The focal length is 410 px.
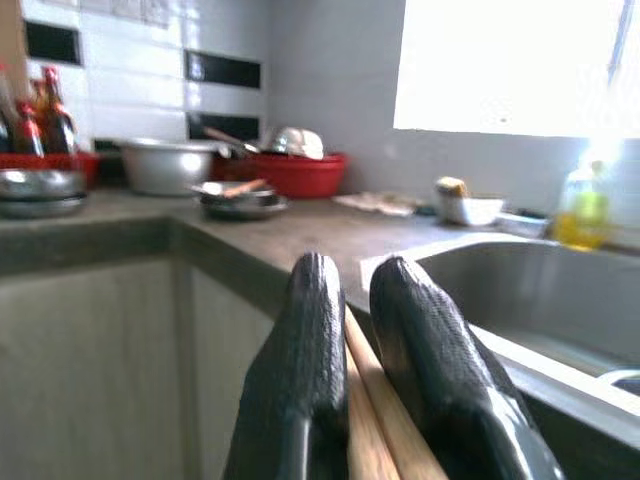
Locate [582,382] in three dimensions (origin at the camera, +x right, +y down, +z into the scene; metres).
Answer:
(0.191, 0.108, 0.294)

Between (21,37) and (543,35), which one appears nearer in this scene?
(543,35)

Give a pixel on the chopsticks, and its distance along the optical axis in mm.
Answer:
(372, 426), 67 mm

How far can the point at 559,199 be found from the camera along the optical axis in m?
0.752

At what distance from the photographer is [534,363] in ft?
1.045

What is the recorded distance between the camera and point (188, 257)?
73.9cm

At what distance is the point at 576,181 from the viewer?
26.61 inches

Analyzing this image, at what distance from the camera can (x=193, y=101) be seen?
1298mm

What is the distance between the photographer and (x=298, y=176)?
0.982m

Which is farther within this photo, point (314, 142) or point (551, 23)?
point (314, 142)

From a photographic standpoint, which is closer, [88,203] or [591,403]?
[591,403]

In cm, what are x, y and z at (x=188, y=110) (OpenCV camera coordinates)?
(-42.0, -39.3, 129.6)

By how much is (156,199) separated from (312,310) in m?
0.915

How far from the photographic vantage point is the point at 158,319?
812 mm

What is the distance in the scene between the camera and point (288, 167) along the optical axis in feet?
3.187

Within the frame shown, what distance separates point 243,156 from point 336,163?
0.809 feet

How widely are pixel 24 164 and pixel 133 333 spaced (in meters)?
0.454

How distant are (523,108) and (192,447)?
1.054m
